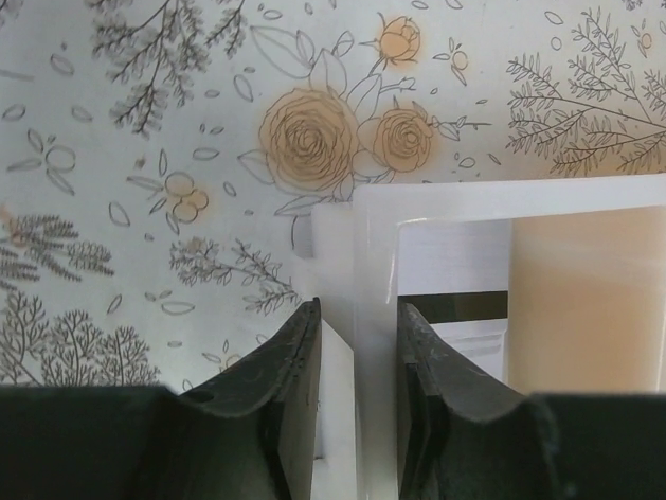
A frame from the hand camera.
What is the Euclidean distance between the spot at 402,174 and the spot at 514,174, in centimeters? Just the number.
6.0
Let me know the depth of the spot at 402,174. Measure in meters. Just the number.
0.194
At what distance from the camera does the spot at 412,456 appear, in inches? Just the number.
3.3
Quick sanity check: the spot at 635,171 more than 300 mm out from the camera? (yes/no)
no
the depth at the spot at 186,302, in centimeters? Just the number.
17.4
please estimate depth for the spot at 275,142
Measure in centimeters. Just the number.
17.5
